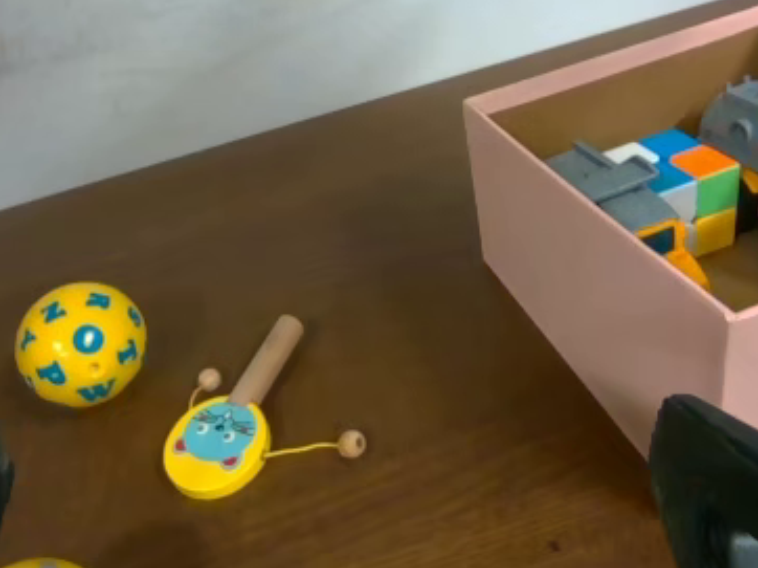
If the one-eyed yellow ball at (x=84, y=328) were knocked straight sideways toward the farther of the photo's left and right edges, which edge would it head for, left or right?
Right
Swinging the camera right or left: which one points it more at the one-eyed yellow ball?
Left
